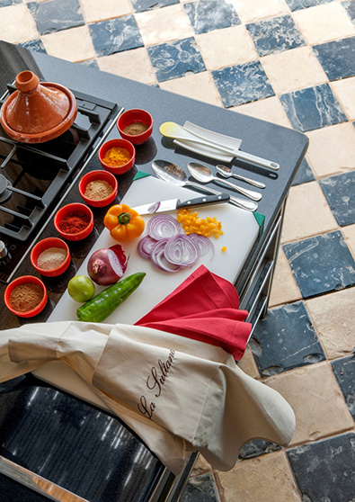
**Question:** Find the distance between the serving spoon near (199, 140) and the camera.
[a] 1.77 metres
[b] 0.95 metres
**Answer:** a

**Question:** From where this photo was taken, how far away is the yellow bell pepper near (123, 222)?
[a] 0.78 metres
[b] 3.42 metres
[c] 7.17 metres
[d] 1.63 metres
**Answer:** d

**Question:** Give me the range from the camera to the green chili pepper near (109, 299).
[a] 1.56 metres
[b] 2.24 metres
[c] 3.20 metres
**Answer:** a

